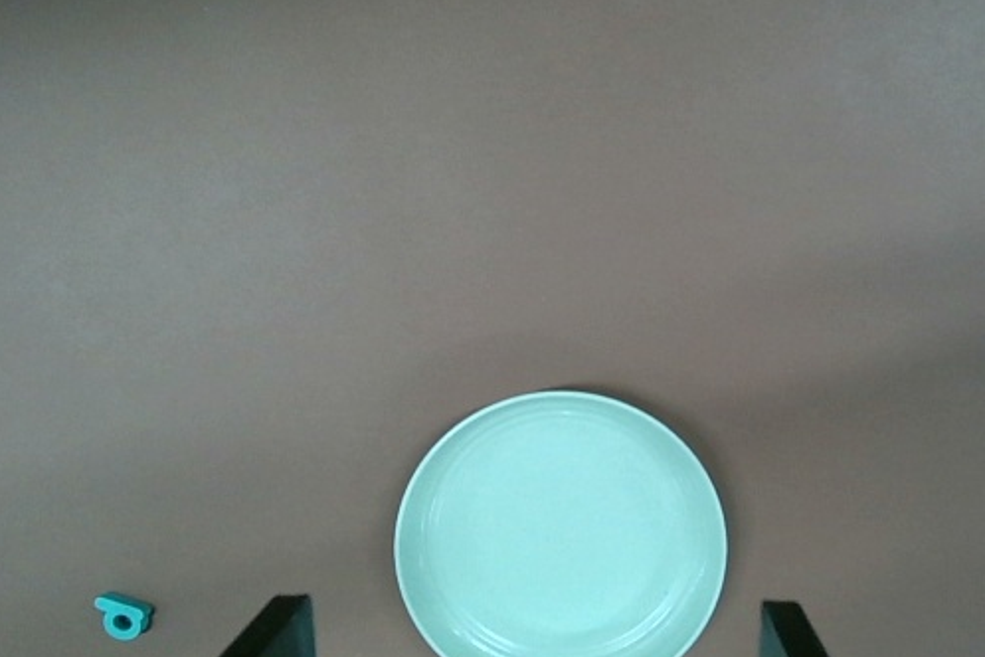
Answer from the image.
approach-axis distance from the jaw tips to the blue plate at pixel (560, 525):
30 cm
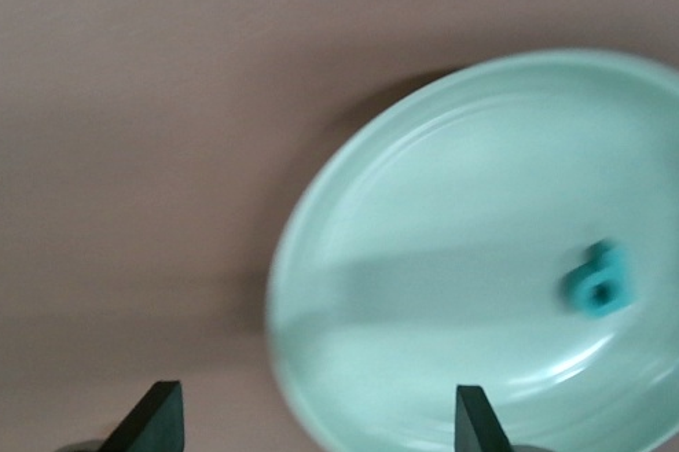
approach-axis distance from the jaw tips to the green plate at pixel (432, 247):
6 cm
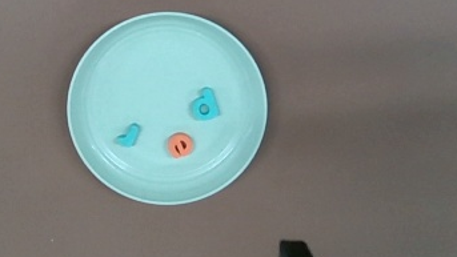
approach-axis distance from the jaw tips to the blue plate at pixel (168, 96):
37 cm
